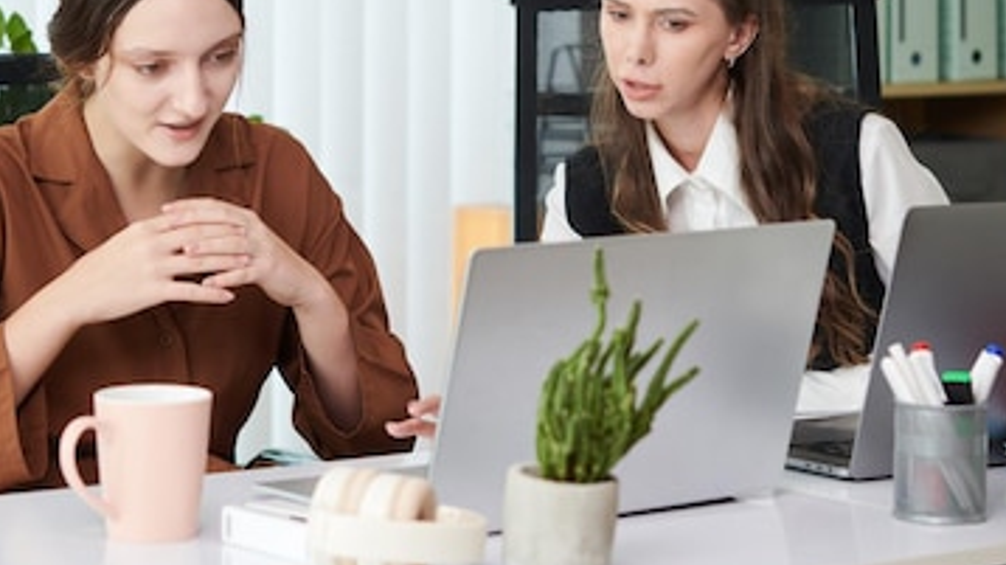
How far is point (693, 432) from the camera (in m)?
1.876
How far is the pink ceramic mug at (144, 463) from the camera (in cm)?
183.0
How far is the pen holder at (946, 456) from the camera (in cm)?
193.6
